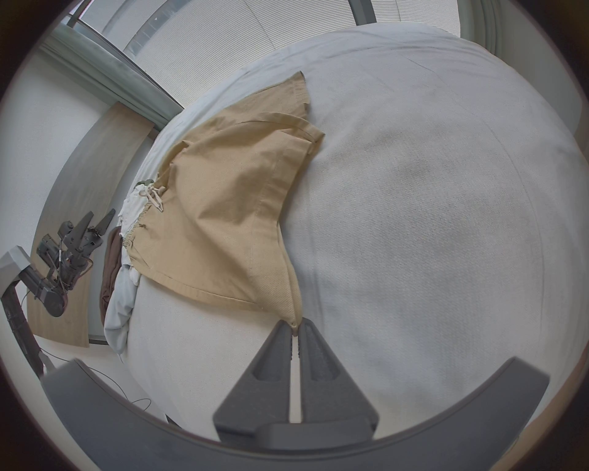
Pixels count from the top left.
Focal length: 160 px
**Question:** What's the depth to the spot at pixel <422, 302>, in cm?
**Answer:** 8.4 cm, roughly.

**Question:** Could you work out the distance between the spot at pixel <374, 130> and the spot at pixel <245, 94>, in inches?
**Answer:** roughly 15.7 in

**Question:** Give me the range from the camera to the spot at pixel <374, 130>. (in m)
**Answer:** Close to 0.137 m.

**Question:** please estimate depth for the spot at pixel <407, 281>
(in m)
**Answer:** Maybe 0.093 m.

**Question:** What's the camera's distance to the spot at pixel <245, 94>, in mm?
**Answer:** It's about 330 mm away.

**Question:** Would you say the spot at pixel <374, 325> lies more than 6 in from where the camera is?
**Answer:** no

